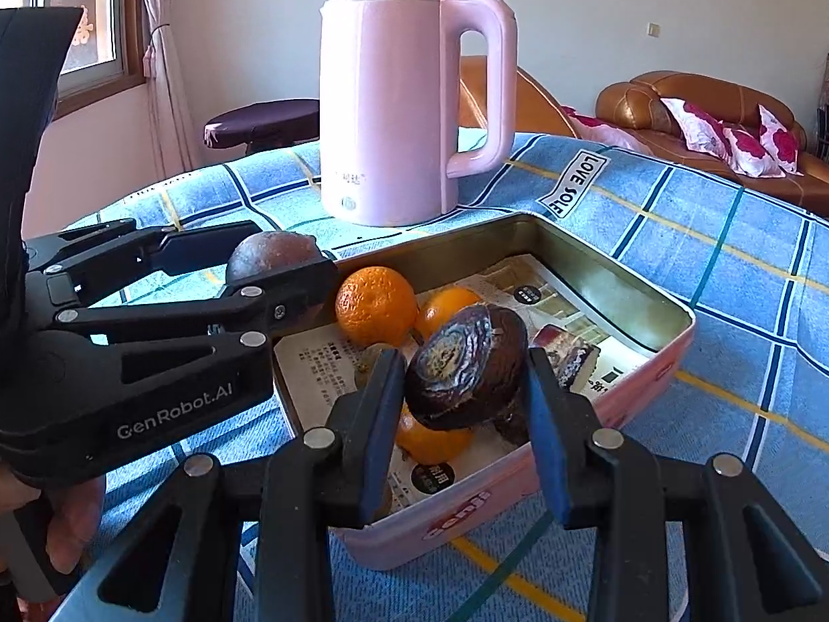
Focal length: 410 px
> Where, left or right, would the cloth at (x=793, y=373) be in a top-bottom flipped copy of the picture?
right
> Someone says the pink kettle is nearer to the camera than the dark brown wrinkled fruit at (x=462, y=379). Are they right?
no
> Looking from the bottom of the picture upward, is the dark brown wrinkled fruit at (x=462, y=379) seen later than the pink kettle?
no
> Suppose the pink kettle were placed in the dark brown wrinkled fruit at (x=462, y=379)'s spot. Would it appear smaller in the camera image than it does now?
no
